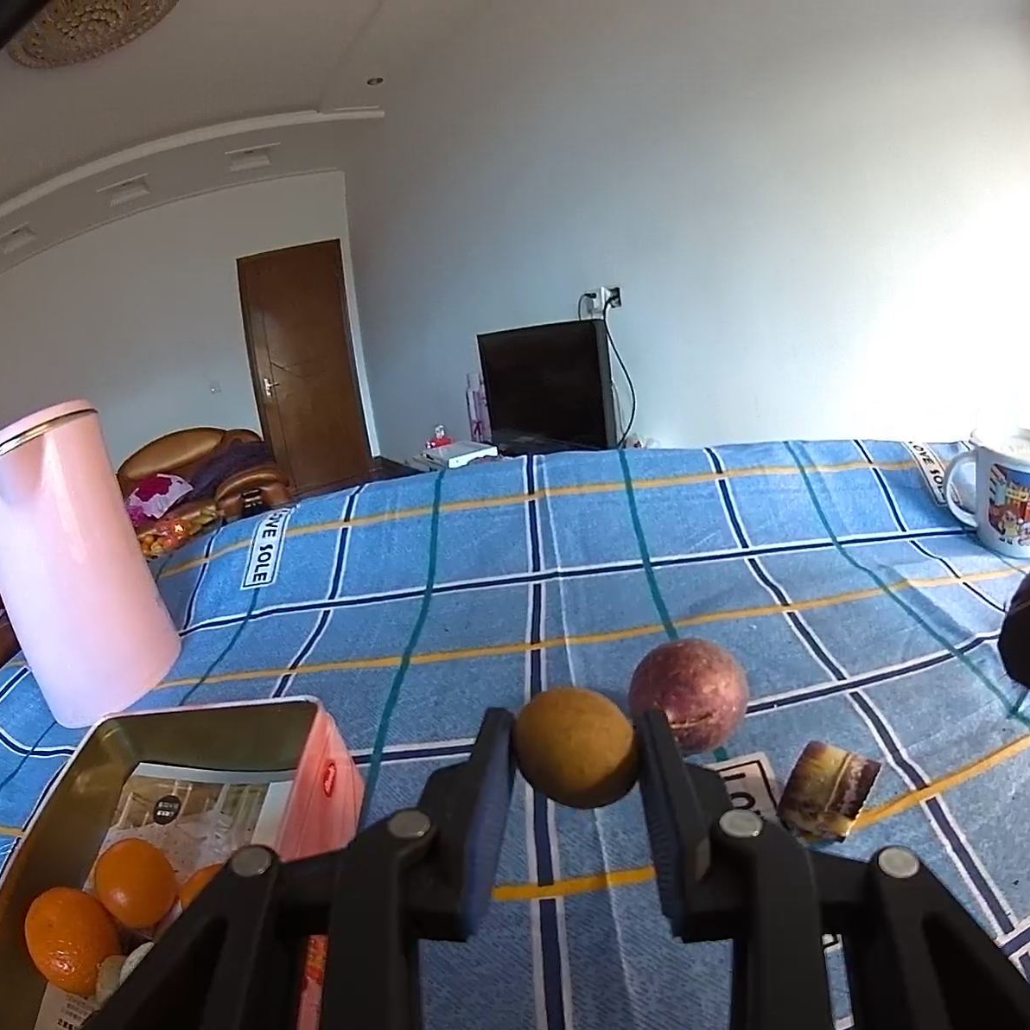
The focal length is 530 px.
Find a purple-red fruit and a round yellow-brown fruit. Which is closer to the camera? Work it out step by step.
Purple-red fruit: at (688, 707), depth ≈ 19.5 cm
Round yellow-brown fruit: at (575, 748), depth ≈ 10.4 cm
Comparison: 10.4 < 19.5
Closer to the camera: round yellow-brown fruit
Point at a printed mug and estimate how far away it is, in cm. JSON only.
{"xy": [1014, 493], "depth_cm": 31.4}
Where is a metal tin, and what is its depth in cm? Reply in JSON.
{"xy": [159, 753], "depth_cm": 20.3}
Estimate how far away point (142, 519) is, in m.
2.344
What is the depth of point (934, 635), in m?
0.260
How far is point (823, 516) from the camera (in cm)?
39.7
